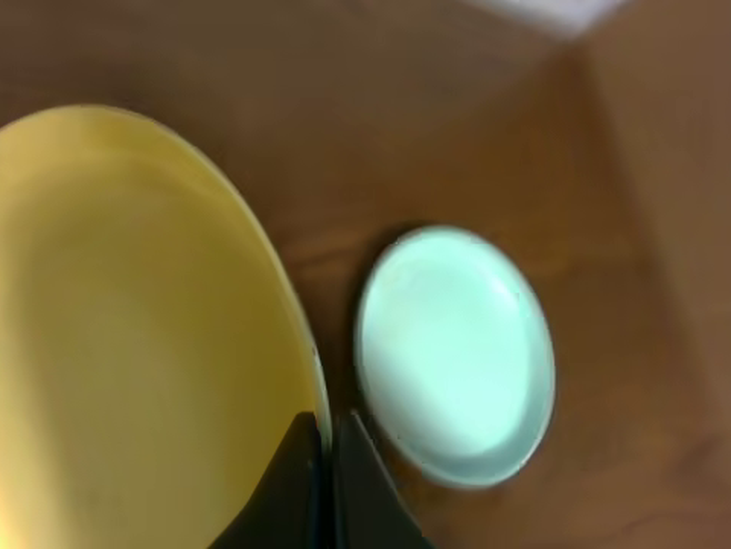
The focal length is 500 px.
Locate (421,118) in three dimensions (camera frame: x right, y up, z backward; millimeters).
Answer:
(53, 154, -492)

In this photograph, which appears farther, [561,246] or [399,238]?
[561,246]

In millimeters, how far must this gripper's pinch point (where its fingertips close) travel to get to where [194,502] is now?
41

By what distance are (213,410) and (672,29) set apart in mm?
679

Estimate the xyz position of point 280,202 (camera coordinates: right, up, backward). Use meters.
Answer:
(-0.064, 0.054, -0.368)

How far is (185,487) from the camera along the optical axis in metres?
0.112

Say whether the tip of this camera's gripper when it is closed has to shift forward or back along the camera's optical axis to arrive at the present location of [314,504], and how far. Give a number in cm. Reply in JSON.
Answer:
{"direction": "back", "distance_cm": 2.6}

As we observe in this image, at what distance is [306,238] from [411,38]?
0.942ft

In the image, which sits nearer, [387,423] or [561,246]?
[387,423]

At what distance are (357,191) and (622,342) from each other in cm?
34.2

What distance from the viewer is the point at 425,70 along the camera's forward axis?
1.708 feet

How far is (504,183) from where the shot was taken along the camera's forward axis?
1.740ft

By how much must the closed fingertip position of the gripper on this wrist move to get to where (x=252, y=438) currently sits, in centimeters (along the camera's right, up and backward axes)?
(-1.6, -0.2, -1.3)

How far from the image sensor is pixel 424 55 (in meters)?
0.529

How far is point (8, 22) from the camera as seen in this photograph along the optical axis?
293 millimetres

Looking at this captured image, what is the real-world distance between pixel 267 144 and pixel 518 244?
272mm

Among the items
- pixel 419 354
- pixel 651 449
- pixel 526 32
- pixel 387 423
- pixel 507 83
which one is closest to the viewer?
pixel 387 423

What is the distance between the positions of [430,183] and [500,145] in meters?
0.131

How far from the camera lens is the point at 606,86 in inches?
25.54

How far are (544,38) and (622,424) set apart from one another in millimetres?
501

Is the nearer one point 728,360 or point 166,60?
point 166,60

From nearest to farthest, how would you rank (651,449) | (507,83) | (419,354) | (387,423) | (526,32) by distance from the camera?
1. (387,423)
2. (419,354)
3. (651,449)
4. (507,83)
5. (526,32)

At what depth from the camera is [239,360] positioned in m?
0.106

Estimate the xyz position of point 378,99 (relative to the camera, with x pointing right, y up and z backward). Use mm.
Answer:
(11, 164, -466)

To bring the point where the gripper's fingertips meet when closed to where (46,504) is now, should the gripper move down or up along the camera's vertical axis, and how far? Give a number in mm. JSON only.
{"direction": "down", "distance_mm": 24}

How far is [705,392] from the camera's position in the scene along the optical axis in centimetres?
58.7

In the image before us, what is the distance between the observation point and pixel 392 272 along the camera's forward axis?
0.392m
